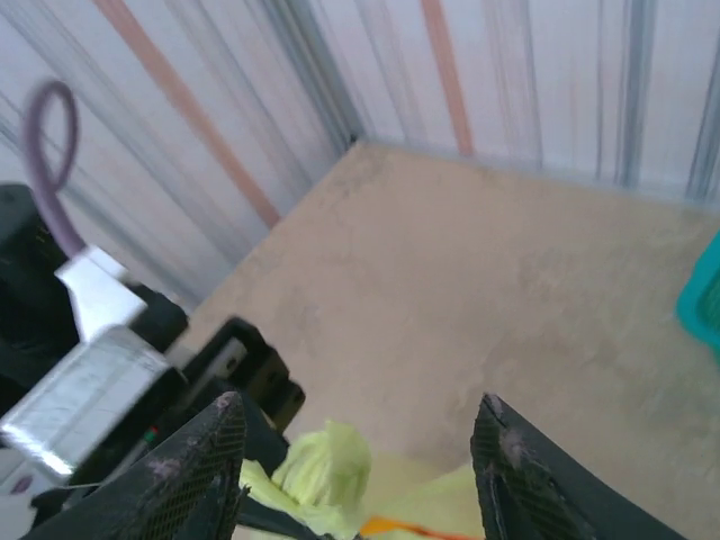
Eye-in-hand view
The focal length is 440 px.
**At what distance from the camera does point (353,91) appear in m? A rough figure will do.**
0.88

**At what distance from the camera does point (116,59) appear in m? A rough figure will do.**
0.65

**At what distance from the camera does point (581,483) appear in m? A rough figure will do.**
0.06

**At what distance from the camera does point (44,258) appear in m? A rough figure will do.**
0.19

**At what distance from the camera does point (216,506) appear in m? A rough figure will do.**
0.09

**At what distance from the camera does point (676,378) appear in m? A rough figure will do.**
0.43

**what is distance of point (203,424) to the camera
In m, please. A rough figure will do.**
0.08

